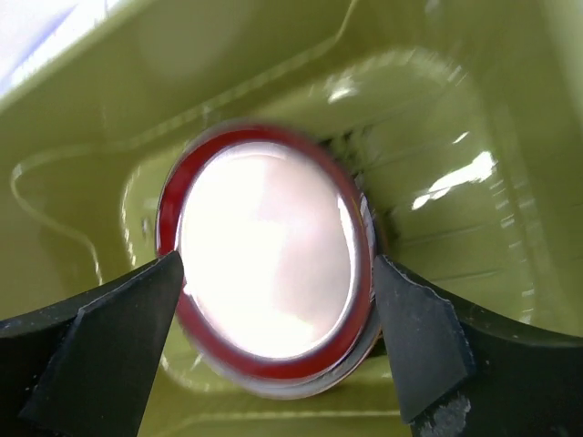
[INFO] nearest pick (the spot at column 158, row 62, the spot at column 281, row 137): the spot at column 158, row 62
[INFO] the spot at column 66, row 232 or the spot at column 201, row 57 in front: the spot at column 201, row 57
[INFO] distance camera to the spot at column 40, row 127: 25 cm
[INFO] point-to-point distance the spot at column 158, row 62–the spot at column 40, row 127: 10 cm
[INFO] 3D distance between the spot at column 66, row 232 and the spot at column 281, row 137: 22 cm
